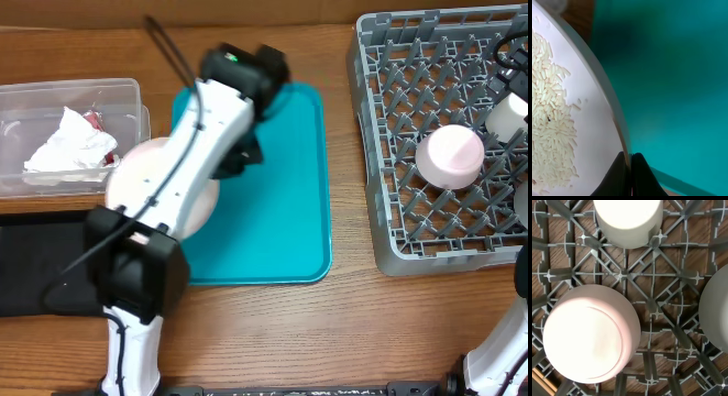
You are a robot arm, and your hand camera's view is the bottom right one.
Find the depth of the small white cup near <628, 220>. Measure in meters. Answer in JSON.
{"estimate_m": 0.183}
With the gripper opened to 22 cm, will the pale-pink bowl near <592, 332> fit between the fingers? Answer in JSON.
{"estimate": true}
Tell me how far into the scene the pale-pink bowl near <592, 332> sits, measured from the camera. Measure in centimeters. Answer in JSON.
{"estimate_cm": 23.0}
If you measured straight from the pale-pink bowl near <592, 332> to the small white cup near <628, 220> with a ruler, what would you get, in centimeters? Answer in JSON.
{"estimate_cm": 11.2}
